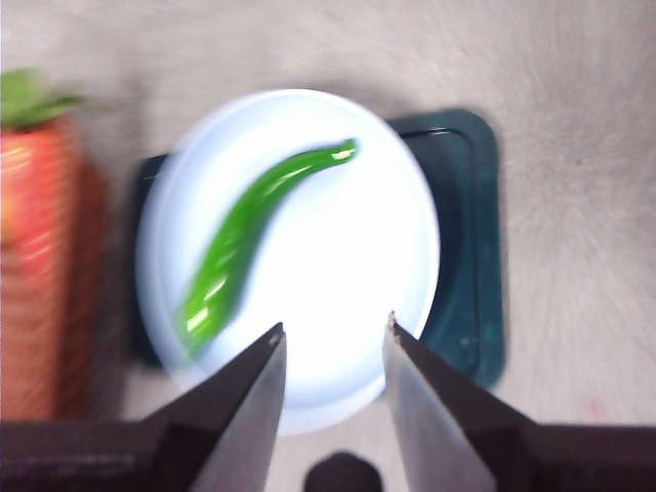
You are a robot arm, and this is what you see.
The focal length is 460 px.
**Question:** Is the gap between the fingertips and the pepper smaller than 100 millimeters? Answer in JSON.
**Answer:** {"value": false}

